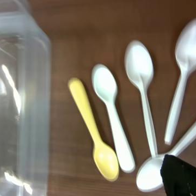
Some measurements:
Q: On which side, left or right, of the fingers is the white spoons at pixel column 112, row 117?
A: It's right for the white spoons at pixel column 112, row 117.
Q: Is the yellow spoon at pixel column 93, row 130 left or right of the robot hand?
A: Pretty sure it's right.
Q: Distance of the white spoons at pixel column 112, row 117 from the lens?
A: Depth: 26.4 cm.
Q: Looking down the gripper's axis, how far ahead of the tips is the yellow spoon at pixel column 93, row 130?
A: 15.1 cm from the fingertips.
